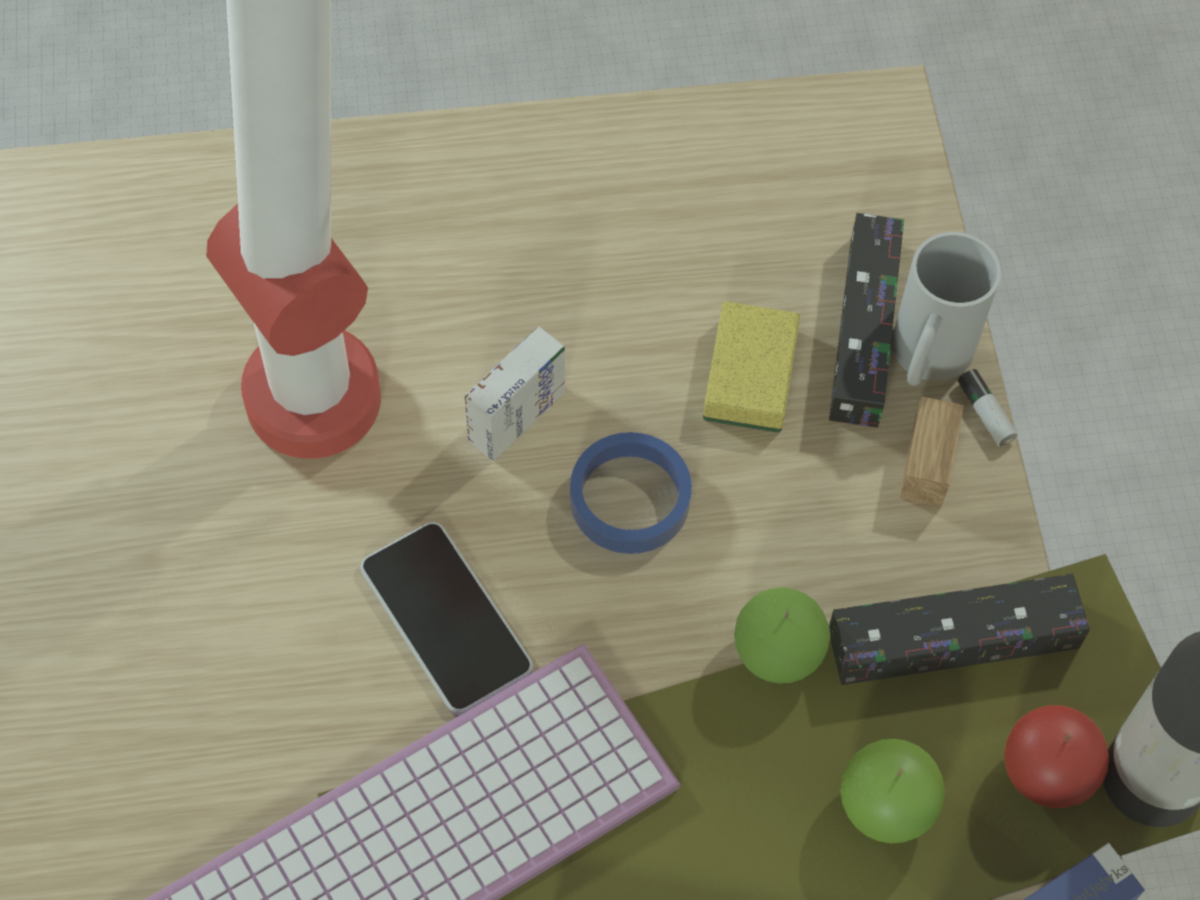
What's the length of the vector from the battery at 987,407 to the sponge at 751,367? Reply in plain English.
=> The vector from the battery at 987,407 to the sponge at 751,367 has a length of 0.19 m.
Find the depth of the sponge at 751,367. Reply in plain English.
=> Measured from the camera, the sponge at 751,367 is 1.68 m away.
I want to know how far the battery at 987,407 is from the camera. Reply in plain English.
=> The battery at 987,407 sits 1.68 m from the camera.
